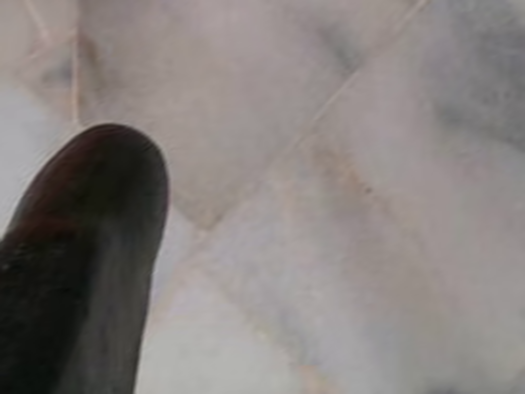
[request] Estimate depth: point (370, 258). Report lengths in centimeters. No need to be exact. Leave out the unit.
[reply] 66
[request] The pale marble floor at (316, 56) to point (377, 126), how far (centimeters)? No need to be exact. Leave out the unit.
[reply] 9
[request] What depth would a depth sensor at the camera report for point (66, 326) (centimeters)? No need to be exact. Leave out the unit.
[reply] 7
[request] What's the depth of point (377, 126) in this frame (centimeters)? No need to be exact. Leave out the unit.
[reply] 68
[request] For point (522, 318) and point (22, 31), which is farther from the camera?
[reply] point (22, 31)
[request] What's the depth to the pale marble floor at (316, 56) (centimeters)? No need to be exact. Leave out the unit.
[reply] 71
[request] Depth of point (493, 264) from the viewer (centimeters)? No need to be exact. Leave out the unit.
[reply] 64
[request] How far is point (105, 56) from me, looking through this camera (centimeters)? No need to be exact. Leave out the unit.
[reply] 75
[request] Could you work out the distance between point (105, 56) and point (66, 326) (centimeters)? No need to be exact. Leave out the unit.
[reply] 71
